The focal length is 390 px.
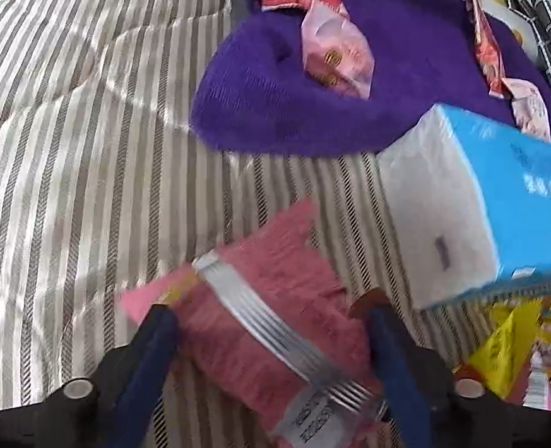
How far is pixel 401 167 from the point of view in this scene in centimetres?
19.1

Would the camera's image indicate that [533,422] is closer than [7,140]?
Yes

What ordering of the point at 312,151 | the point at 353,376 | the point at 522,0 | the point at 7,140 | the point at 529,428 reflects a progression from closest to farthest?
the point at 529,428, the point at 353,376, the point at 7,140, the point at 312,151, the point at 522,0

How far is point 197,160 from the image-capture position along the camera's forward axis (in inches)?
6.71

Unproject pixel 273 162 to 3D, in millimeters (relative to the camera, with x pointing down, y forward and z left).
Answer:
(-30, 185, 1)

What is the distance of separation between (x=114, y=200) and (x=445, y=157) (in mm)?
144

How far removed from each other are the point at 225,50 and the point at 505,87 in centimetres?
29.0

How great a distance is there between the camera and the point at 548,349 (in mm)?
146

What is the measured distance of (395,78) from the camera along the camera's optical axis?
0.250 m

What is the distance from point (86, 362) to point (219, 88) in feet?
0.395

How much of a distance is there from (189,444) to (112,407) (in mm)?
62

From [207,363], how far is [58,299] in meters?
0.059

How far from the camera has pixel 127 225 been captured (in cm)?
14.6

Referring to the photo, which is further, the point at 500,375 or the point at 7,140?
the point at 7,140

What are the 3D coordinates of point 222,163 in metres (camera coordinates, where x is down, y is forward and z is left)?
(-0.028, 0.175, 0.024)

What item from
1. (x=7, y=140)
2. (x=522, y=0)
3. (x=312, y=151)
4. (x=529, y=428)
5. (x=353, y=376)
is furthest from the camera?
(x=522, y=0)

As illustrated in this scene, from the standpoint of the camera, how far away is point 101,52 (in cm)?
17.9

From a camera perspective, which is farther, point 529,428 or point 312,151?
point 312,151

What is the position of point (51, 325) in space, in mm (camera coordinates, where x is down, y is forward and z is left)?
(37, 119, 79)

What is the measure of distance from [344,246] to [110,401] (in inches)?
5.07

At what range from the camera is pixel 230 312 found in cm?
11.7

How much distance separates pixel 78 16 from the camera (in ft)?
0.608

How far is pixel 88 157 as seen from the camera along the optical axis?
0.151 m
